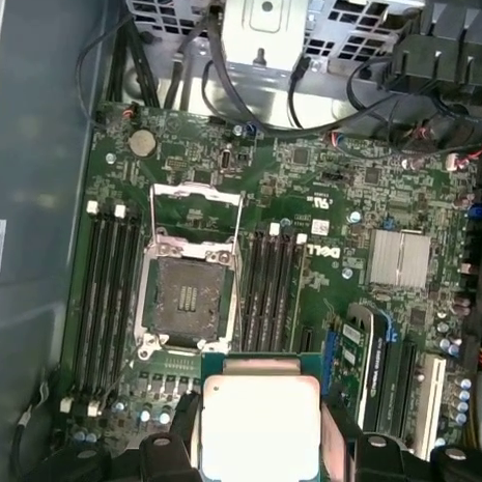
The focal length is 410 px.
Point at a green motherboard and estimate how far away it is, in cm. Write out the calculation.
Position in the image: (332, 259)
Endpoints: (73, 272), (460, 320)
Size in the image = sqrt((460 - 73)^2 + (320 - 272)^2) = 390 px
True size: about 30.9 cm
Depth = focal length * true size / size in the image = 410 * 30.9 / 390 = 32.5 cm
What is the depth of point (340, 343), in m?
0.296
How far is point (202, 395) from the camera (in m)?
0.148
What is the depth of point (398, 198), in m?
0.326
